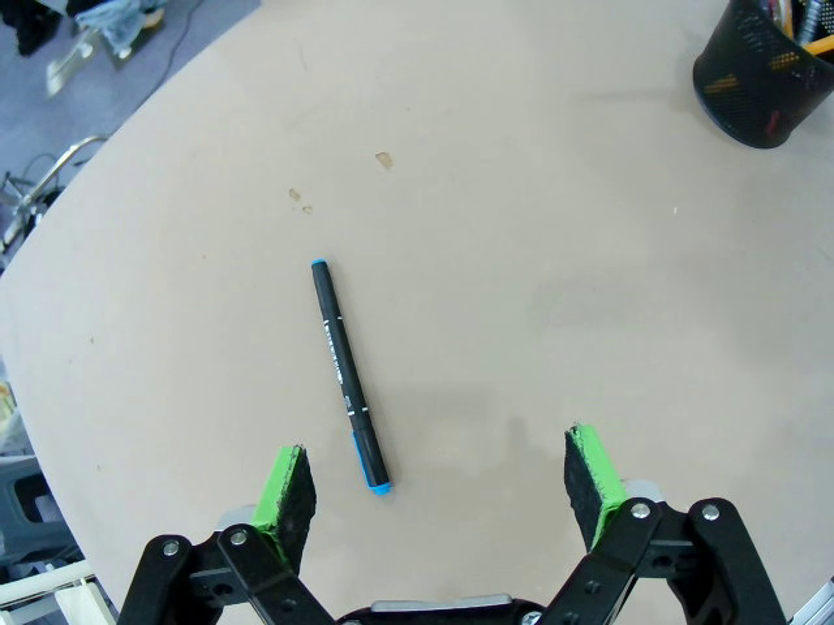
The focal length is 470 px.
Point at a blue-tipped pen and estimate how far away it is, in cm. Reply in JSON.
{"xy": [348, 375], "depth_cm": 24.4}
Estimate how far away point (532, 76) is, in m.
0.255
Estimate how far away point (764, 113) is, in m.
0.197
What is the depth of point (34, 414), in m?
0.294
